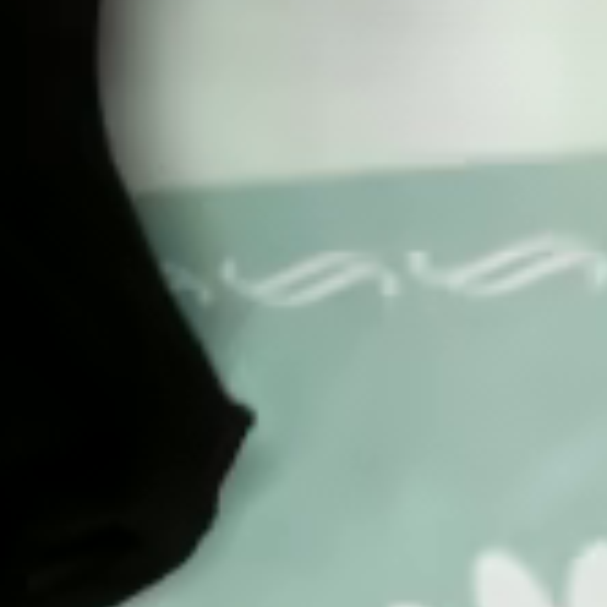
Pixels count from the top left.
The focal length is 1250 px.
> What is the depth value of pixel (166, 265), in millimeters?
~258 mm
> is pixel (412, 128) further away than 320 mm from cam
no
> Checking: how far is pixel (565, 155) from my camera right now, in millimeters?
~237 mm
> Depth reading at pixel (314, 571), in millimeters?
~271 mm
> Along the viewing direction, how far away is pixel (473, 555), in millimeters?
~259 mm
